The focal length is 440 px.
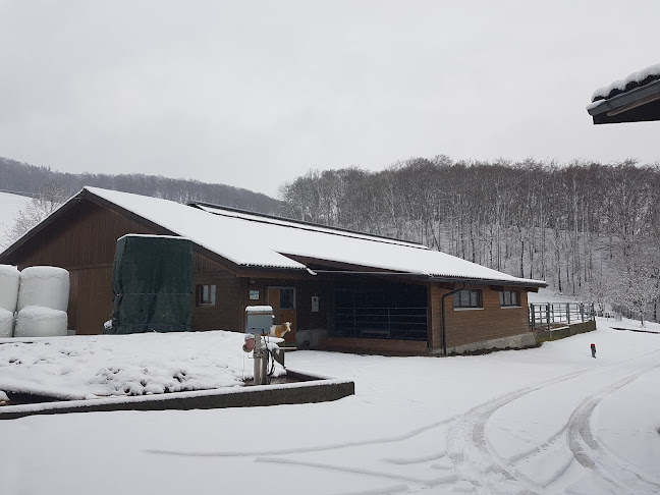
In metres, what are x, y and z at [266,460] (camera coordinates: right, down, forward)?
(-0.68, 2.26, 4.70)

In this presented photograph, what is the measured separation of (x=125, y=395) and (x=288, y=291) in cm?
959

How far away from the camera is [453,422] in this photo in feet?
22.5

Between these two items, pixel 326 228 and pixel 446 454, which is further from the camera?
pixel 326 228

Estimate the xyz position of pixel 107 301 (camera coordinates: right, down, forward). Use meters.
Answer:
(-8.03, 1.97, 15.98)

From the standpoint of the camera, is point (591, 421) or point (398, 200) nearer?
point (591, 421)

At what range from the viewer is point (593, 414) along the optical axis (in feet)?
25.2

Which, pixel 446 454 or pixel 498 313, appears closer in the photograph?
pixel 446 454

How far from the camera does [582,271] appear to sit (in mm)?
46656

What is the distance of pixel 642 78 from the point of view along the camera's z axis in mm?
4652

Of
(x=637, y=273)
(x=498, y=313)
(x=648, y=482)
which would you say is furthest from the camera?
(x=637, y=273)

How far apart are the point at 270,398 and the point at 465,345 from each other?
1113 cm

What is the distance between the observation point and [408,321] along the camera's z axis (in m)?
17.0

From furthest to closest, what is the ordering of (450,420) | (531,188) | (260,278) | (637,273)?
1. (531,188)
2. (637,273)
3. (260,278)
4. (450,420)

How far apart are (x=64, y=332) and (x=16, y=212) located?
53.9 metres

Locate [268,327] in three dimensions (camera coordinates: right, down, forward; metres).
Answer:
(-1.08, 1.40, 7.73)

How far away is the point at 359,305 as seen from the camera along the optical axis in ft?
57.2

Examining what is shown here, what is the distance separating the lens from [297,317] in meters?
16.2

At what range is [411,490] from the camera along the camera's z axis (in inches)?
165

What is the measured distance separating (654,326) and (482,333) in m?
21.9

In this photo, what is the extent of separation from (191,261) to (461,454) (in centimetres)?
773

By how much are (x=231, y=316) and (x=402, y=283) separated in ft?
20.8

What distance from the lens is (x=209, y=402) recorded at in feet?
21.9
